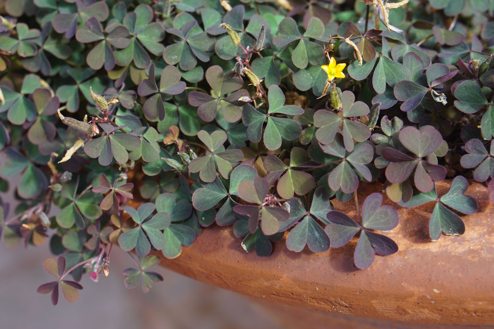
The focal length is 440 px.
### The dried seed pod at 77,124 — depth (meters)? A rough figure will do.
0.13 m

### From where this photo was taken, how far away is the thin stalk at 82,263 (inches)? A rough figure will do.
6 in

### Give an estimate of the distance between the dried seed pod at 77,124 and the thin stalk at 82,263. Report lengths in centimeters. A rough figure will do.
5 cm

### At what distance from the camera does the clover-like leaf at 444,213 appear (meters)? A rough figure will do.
0.12 m

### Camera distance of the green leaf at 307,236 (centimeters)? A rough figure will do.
12 cm

